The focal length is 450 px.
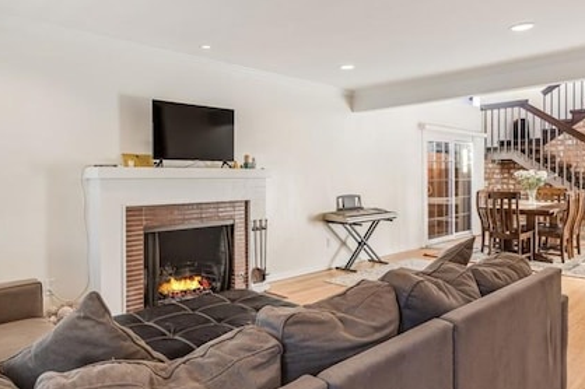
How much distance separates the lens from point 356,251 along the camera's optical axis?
6.13 meters

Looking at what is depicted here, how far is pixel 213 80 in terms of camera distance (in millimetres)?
4483

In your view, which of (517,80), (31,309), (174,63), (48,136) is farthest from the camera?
(517,80)

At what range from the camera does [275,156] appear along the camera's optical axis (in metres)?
5.20

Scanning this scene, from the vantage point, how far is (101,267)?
11.1 feet

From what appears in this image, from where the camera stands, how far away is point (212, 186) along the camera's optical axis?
166 inches

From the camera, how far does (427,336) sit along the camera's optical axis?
148 centimetres

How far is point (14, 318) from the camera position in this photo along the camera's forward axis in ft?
7.78

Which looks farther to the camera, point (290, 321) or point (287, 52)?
point (287, 52)

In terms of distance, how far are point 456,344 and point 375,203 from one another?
520 cm

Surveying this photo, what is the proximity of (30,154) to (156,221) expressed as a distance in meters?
1.17

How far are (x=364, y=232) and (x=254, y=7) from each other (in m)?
4.12

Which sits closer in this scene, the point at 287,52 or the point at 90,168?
the point at 90,168

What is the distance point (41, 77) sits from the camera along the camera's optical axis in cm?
323

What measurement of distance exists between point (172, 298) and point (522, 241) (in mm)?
5362

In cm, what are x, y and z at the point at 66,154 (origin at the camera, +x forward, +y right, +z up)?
(339, -184, 32)

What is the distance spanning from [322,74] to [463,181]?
15.9ft

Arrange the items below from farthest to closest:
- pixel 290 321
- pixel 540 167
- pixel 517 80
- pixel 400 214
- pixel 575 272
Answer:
pixel 540 167, pixel 400 214, pixel 575 272, pixel 517 80, pixel 290 321

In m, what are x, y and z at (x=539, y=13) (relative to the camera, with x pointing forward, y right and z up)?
(3.41, 1.73, 1.30)

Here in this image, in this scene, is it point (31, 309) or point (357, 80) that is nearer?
point (31, 309)

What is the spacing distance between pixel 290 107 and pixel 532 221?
3968mm

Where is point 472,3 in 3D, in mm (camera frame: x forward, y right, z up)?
(3161, 1189, 1291)

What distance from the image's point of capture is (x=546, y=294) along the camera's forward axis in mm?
2313
